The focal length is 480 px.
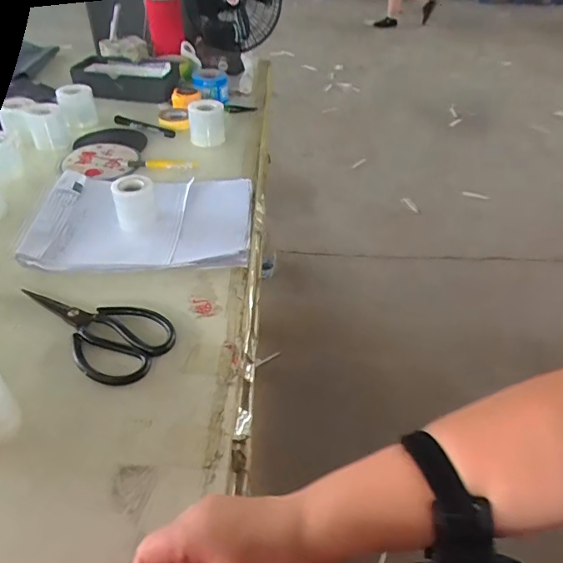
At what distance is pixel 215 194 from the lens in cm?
77.5

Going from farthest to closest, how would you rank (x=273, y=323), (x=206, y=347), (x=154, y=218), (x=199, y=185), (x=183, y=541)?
(x=273, y=323), (x=199, y=185), (x=154, y=218), (x=206, y=347), (x=183, y=541)

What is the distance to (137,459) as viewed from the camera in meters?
0.446

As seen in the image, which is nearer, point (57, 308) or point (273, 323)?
point (57, 308)

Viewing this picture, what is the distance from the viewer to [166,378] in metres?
0.512

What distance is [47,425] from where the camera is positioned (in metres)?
0.464

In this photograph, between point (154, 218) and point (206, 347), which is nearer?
point (206, 347)

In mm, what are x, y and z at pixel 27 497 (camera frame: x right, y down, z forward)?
(-223, 190, 421)

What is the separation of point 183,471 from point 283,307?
1630 millimetres

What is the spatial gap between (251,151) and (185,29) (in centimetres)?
46.0

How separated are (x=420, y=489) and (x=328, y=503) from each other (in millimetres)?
60

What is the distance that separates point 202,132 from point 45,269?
1.396ft

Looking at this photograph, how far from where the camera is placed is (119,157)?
876 millimetres

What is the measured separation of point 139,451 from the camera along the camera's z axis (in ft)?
1.480

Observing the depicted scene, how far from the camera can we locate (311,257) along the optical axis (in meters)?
2.133

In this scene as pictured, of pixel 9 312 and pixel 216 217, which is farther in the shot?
pixel 216 217

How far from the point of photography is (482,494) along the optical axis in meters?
0.306

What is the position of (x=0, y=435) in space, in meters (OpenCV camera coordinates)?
(-0.258, 0.141, 0.440)

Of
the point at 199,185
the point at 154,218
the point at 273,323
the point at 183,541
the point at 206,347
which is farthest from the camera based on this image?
the point at 273,323

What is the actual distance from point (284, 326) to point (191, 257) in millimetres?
1441

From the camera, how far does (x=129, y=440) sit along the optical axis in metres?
0.459

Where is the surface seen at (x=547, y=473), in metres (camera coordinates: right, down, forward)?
(0.166, 0.120, 0.298)

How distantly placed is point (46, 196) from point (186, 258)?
0.863ft
